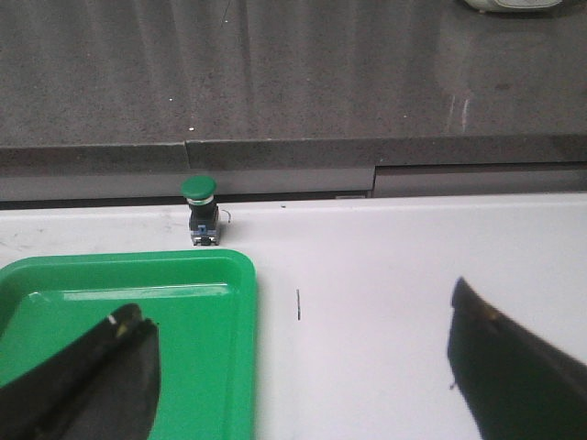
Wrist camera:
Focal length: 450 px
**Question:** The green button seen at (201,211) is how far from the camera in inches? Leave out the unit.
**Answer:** 19.3

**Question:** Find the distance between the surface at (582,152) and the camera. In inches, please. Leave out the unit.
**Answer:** 21.1

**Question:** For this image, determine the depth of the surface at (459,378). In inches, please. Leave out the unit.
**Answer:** 4.3

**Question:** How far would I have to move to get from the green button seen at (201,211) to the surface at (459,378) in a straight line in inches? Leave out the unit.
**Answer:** 16.0

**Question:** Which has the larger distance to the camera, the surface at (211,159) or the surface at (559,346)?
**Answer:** surface at (211,159)

